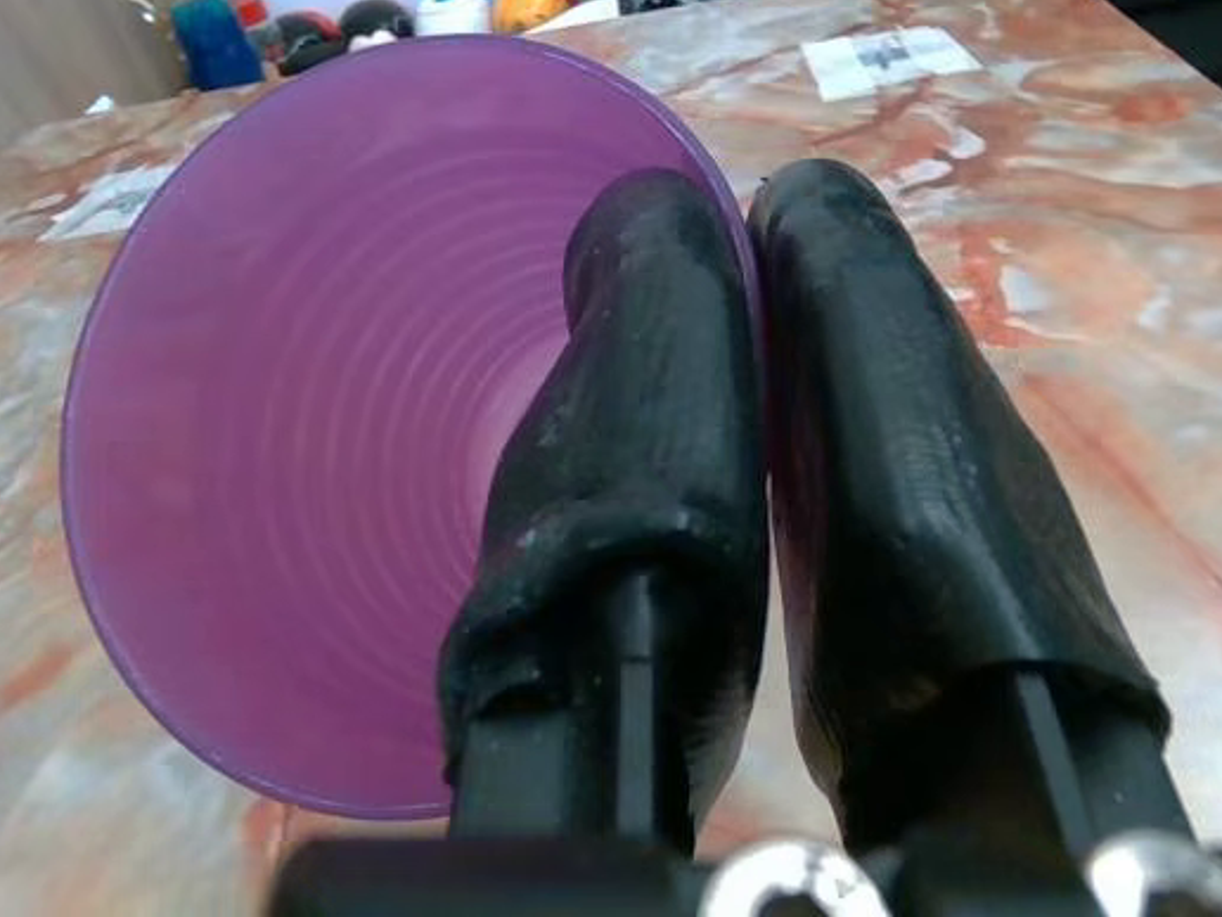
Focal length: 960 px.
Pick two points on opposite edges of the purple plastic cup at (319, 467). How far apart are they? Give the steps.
True size ≈ 7.6 cm
Edge pixels: (166, 724), (568, 53)
Size in pixels = √((568 − 166)² + (724 − 53)²) = 782 px
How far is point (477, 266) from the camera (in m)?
0.134
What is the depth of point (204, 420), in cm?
10.9
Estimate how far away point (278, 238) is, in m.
0.113
